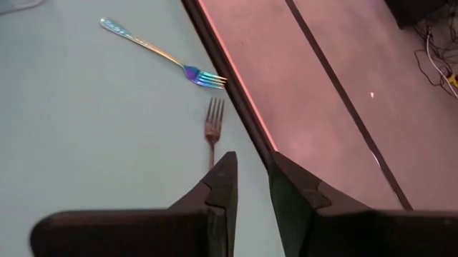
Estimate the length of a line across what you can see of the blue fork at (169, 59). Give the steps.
Physical span ~ 20.5 cm
Endpoints: (101, 23), (223, 87)
Span in pixels = sqrt((223 - 101)**2 + (87 - 23)**2) = 138 px
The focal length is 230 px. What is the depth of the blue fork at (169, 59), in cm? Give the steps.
Depth = focal length * physical span / span in pixels = 230 * 20.5 / 138 = 34.2 cm
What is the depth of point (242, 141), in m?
0.37
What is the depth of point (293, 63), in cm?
156.4
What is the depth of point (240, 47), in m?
1.45
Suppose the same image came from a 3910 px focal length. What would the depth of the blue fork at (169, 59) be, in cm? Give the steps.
Depth = focal length * physical span / span in pixels = 3910 * 20.5 / 138 = 580.8 cm
